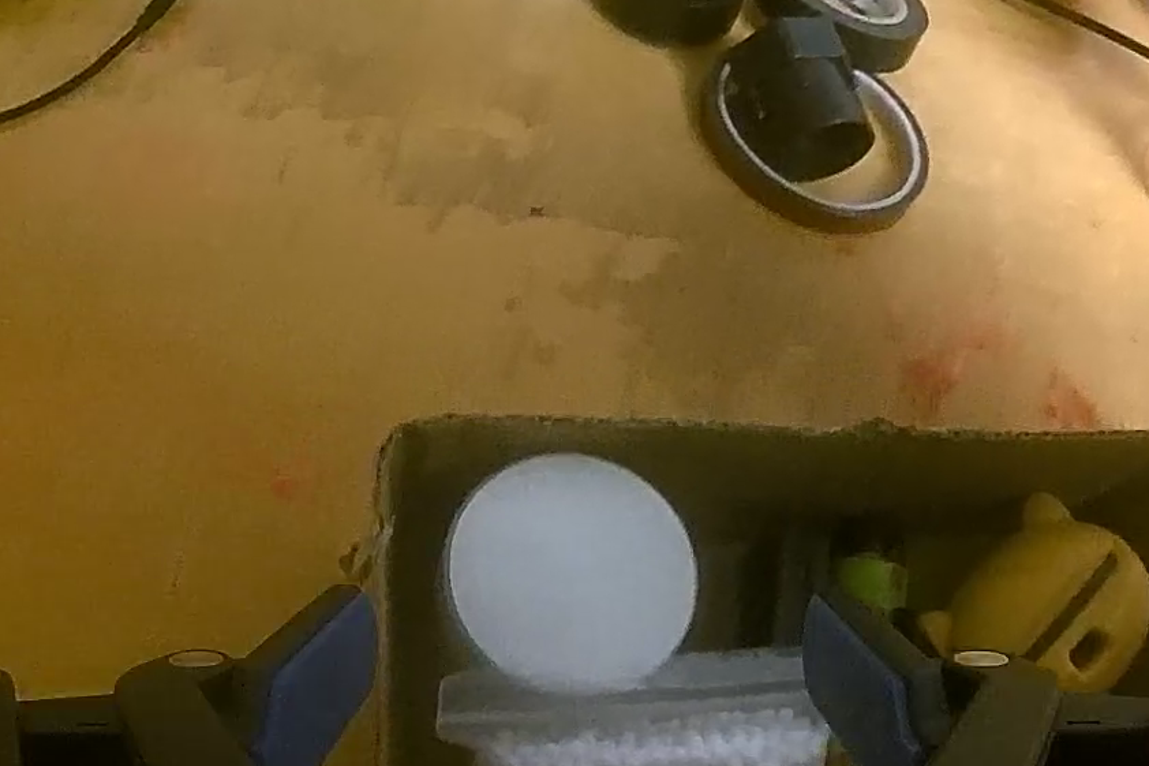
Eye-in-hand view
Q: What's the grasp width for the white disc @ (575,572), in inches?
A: 1.9 inches
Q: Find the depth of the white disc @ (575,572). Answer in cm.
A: 19.3 centimetres
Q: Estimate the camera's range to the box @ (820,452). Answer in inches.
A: 8.7 inches
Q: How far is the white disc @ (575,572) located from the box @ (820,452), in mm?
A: 63 millimetres
